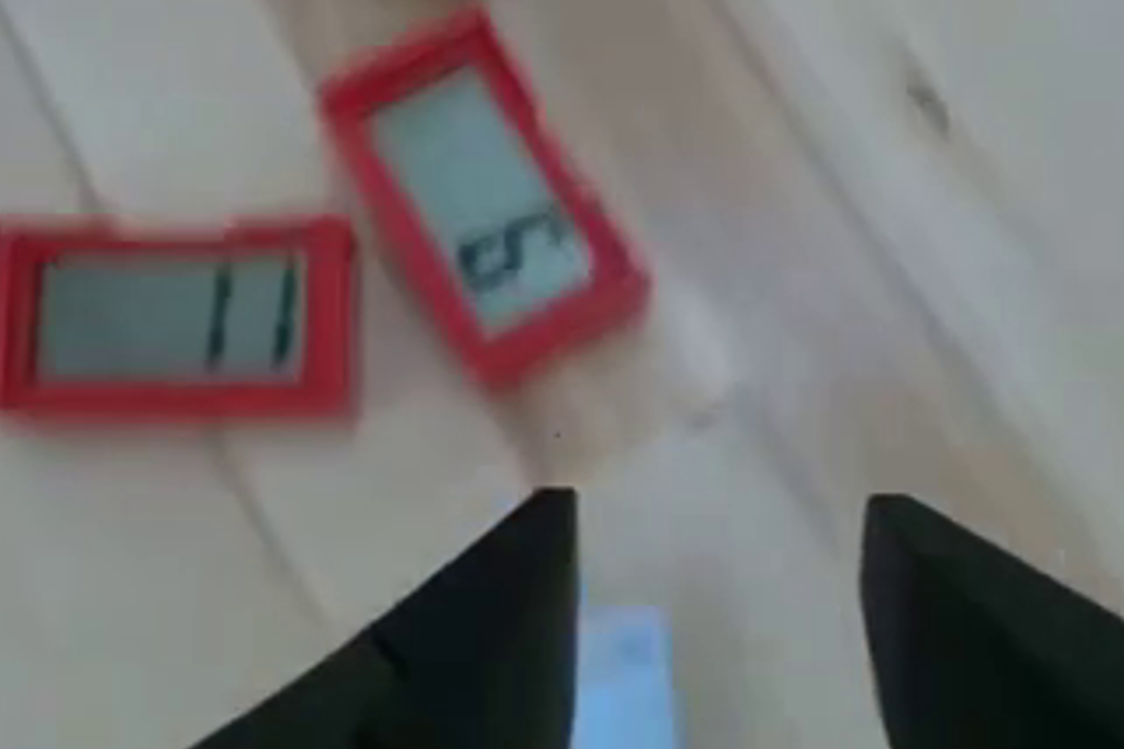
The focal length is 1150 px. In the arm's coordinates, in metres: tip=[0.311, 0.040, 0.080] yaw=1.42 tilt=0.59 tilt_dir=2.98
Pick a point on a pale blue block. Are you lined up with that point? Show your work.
Pale blue block: pixel (618, 726)
Going straight down, the gripper lands at: (673, 577)
Gap right in the image ~ -0.011 m
Gap up in the image ~ -0.024 m
Image right, in the arm's axes = (cos(yaw), sin(yaw)) = (cos(1.42), sin(1.42)) = (0.150, 0.989)
Image up, in the arm's axes = (-sin(yaw), cos(yaw)) = (-0.989, 0.150)
Move = gap right * image right + gap up * image up = -0.011 * (0.150, 0.989) + (-0.024) * (-0.989, 0.150) = (0.022, -0.014) m
New position = tip + move = (0.311, 0.040) + (0.022, -0.014) = (0.333, 0.026) m
Length of the move = sqrt(0.022**2 + (-0.014)**2) = 0.026 m
Lined up (within 0.02 m)? 0.026 >= 0.02, so no
